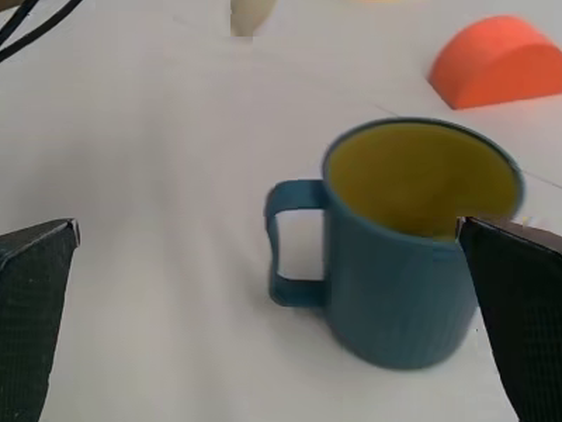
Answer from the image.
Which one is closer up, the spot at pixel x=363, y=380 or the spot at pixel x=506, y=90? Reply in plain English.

For the spot at pixel x=363, y=380 versus the spot at pixel x=506, y=90, closer to the camera is the spot at pixel x=363, y=380.

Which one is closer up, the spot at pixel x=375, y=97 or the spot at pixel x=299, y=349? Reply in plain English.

For the spot at pixel x=375, y=97 versus the spot at pixel x=299, y=349, closer to the camera is the spot at pixel x=299, y=349.

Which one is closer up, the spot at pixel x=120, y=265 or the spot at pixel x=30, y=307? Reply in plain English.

For the spot at pixel x=120, y=265 versus the spot at pixel x=30, y=307, closer to the camera is the spot at pixel x=30, y=307.

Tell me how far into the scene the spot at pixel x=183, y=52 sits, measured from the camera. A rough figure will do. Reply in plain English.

The depth of the spot at pixel x=183, y=52 is 50 cm.

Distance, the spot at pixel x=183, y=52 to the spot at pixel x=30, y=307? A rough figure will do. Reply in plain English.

The spot at pixel x=30, y=307 lies at a distance from the spot at pixel x=183, y=52 of about 45 cm.

